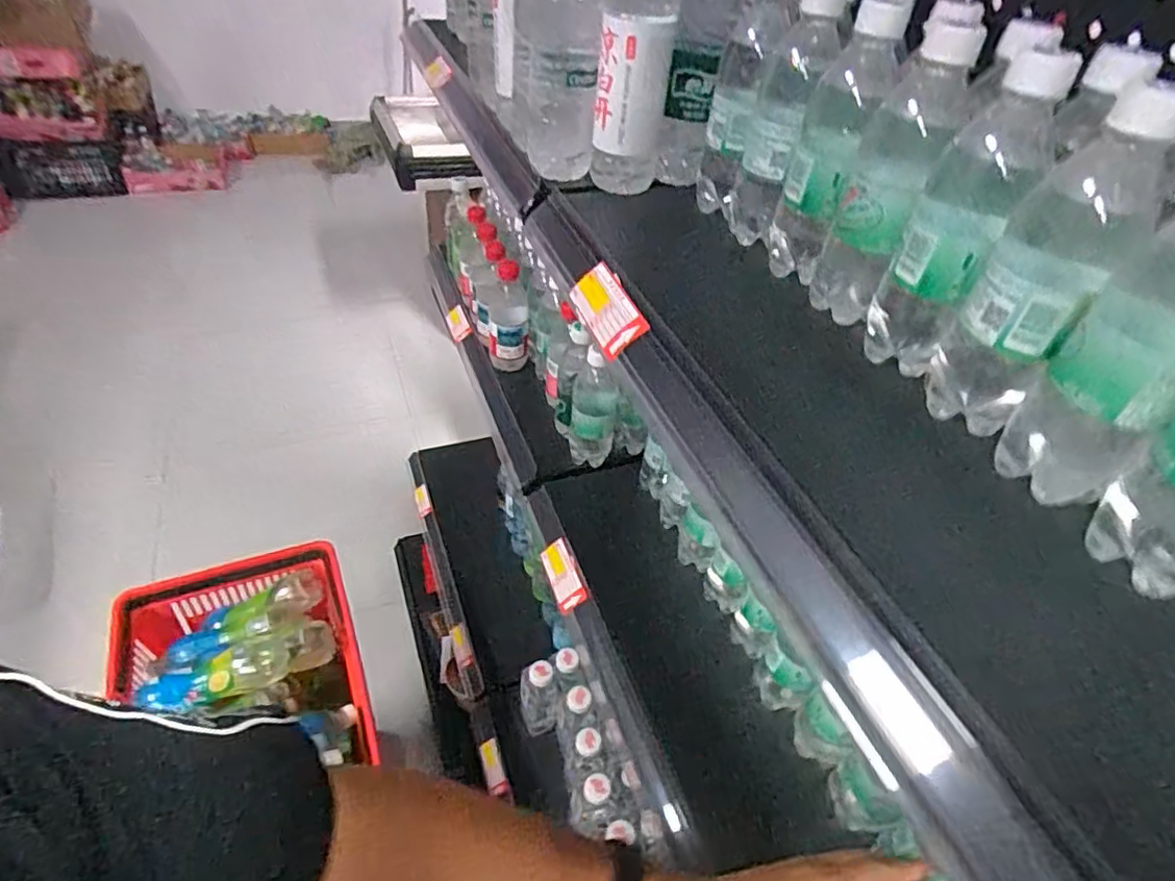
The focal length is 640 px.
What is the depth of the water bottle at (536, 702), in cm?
112.3
